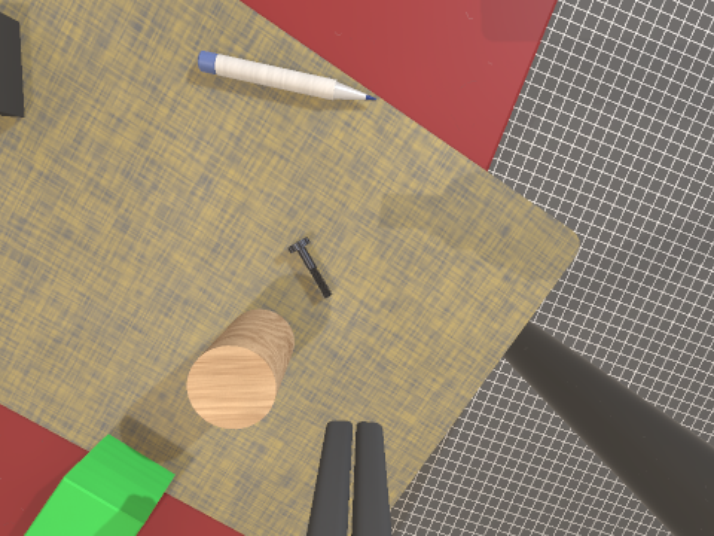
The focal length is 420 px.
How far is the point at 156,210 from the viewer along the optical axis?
22.2cm

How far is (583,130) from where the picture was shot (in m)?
0.908

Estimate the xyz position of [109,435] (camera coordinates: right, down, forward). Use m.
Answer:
(-0.143, 0.097, 0.241)

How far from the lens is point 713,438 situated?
3.398ft

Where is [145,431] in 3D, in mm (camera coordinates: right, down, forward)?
(-123, 95, 243)

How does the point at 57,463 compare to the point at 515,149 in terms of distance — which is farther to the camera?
the point at 515,149

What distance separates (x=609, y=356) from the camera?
996 millimetres

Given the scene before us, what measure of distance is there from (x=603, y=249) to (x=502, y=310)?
2.849 feet

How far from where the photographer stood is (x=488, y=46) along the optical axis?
21.3 cm

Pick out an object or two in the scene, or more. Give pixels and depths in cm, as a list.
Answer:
- cylinder (241,369): 17.6 cm
- bolt (310,265): 22.0 cm
- box (104,495): 21.0 cm
- pen (277,78): 20.3 cm

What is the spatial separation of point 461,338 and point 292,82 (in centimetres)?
16.3

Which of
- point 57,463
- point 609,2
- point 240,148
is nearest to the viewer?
point 240,148

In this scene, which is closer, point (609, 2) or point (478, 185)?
point (478, 185)

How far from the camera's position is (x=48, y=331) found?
0.762 feet

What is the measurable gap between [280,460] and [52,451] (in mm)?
135

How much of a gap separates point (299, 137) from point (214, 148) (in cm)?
4.4

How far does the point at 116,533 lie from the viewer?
0.686 feet

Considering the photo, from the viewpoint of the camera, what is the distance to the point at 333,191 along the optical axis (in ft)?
0.727
